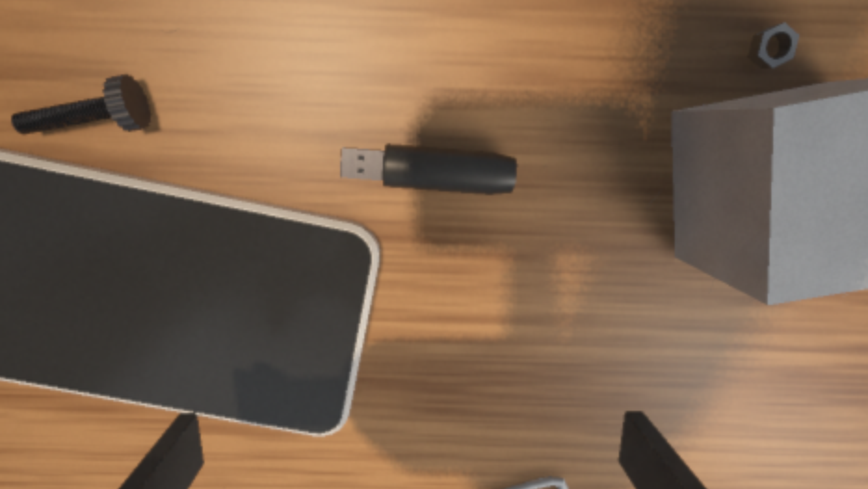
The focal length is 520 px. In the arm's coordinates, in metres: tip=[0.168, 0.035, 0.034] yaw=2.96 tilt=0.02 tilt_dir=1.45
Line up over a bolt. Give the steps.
Bolt: at (116, 105)
Spot straight below the gripper: (410, 352)
Error right in the image: about -0.076 m
Error up in the image: about 0.078 m
Image right, in the arm's axes = (cos(yaw), sin(yaw)) = (cos(2.96), sin(2.96)) = (-0.984, 0.181)
Image up, in the arm's axes = (-sin(yaw), cos(yaw)) = (-0.181, -0.984)
Move = error right * image right + error up * image up = -0.076 * (-0.984, 0.181) + 0.078 * (-0.181, -0.984) = (0.061, -0.091) m
New position = tip + move = (0.168, 0.035) + (0.061, -0.091) = (0.229, -0.056) m
Distance to move = sqrt(0.061^2 + (-0.091)^2) = 0.110 m
Already lined up (within 0.02 m)? 0.110 >= 0.02, so no
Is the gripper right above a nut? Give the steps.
Nut: at (783, 51)
Spot straight below the gripper: (410, 352)
Error right in the image: about 0.103 m
Error up in the image: about 0.092 m
Image right, in the arm's axes = (cos(yaw), sin(yaw)) = (cos(2.96), sin(2.96)) = (-0.984, 0.181)
Image up, in the arm's axes = (-sin(yaw), cos(yaw)) = (-0.181, -0.984)
Move = error right * image right + error up * image up = 0.103 * (-0.984, 0.181) + 0.092 * (-0.181, -0.984) = (-0.118, -0.072) m
New position = tip + move = (0.168, 0.035) + (-0.118, -0.072) = (0.050, -0.037) m
Distance to move = sqrt((-0.118)^2 + (-0.072)^2) = 0.138 m
Lined up (within 0.02 m)? 0.138 >= 0.02, so no
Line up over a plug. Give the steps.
Plug: at (432, 168)
Spot straight below the gripper: (410, 352)
Error right in the image: about 0.006 m
Error up in the image: about 0.061 m
Image right, in the arm's axes = (cos(yaw), sin(yaw)) = (cos(2.96), sin(2.96)) = (-0.984, 0.181)
Image up, in the arm's axes = (-sin(yaw), cos(yaw)) = (-0.181, -0.984)
Move = error right * image right + error up * image up = 0.006 * (-0.984, 0.181) + 0.061 * (-0.181, -0.984) = (-0.017, -0.059) m
New position = tip + move = (0.168, 0.035) + (-0.017, -0.059) = (0.151, -0.024) m
Distance to move = sqrt((-0.017)^2 + (-0.059)^2) = 0.061 m
Already lined up (within 0.02 m)? 0.061 >= 0.02, so no
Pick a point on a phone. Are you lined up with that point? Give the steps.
Phone: at (108, 281)
Spot straight below the gripper: (410, 352)
Error right in the image: about -0.091 m
Error up in the image: about 0.028 m
Image right, in the arm's axes = (cos(yaw), sin(yaw)) = (cos(2.96), sin(2.96)) = (-0.984, 0.181)
Image up, in the arm's axes = (-sin(yaw), cos(yaw)) = (-0.181, -0.984)
Move = error right * image right + error up * image up = -0.091 * (-0.984, 0.181) + 0.028 * (-0.181, -0.984) = (0.084, -0.044) m
New position = tip + move = (0.168, 0.035) + (0.084, -0.044) = (0.252, -0.009) m
Distance to move = sqrt(0.084^2 + (-0.044)^2) = 0.095 m
Lined up (within 0.02 m)? 0.095 >= 0.02, so no
